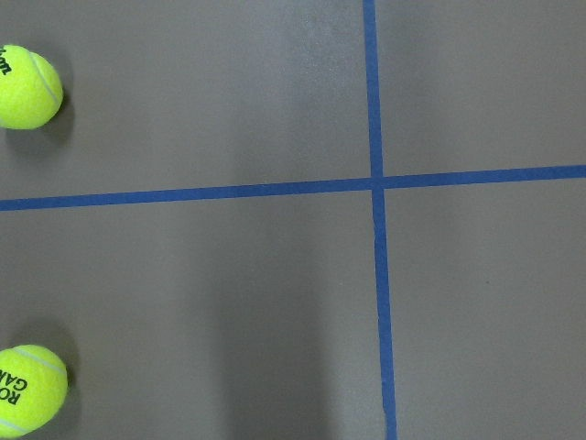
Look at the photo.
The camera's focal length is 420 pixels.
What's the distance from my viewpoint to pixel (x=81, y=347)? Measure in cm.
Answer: Maybe 37.3 centimeters.
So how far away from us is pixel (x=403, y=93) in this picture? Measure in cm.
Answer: Close to 35.2 centimeters.
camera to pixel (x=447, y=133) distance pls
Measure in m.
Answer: Around 0.346 meters.
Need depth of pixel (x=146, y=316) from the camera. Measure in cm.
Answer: I'd estimate 36.8 centimeters.
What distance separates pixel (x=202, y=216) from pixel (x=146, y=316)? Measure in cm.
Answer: Straight line: 10.0 centimeters.
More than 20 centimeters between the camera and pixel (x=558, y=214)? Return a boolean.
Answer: true
